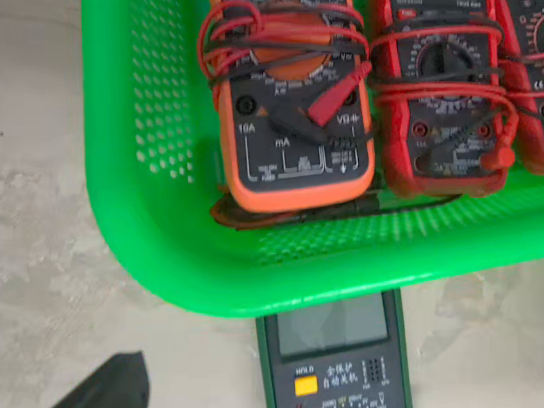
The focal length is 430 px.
- I'm trying to tell which is farther from the camera, the point at 508,146 or the point at 380,388. Format: JSON
- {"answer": "point at 380,388"}
- What depth would a depth sensor at the camera report for the point at 179,366, in centimetres? Format: JSON
- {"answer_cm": 28.2}
- depth from camera for the point at 378,353
In centimetres, please. Format: JSON
- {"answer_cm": 25.0}
- Camera distance of the point at 78,173, in centimetres? Format: JSON
- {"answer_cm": 29.3}
- How far is it from the point at 380,388 over to the point at 508,146, in centimetres? Format: JSON
- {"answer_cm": 14.3}
- For this image, determine the depth of the point at 82,191. In centimetres, please. Format: JSON
- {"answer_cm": 29.2}
